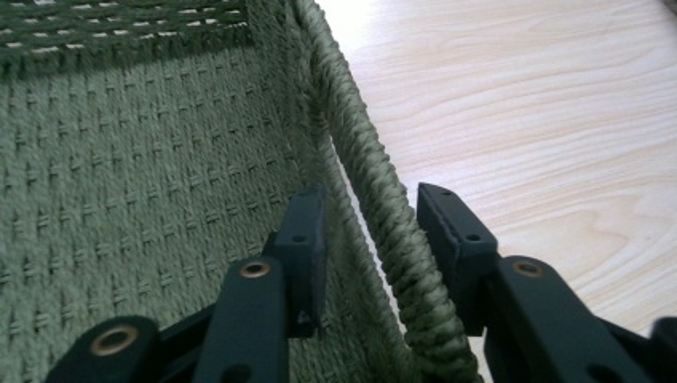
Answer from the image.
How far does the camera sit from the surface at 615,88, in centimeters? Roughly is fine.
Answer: 28
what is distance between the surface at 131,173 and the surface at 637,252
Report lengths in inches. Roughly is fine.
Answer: 12
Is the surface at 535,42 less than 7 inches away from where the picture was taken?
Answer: No.
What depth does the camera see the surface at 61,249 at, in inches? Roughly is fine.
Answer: 7
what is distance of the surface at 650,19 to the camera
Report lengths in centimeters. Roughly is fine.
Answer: 33
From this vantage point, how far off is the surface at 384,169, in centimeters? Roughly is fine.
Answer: 9
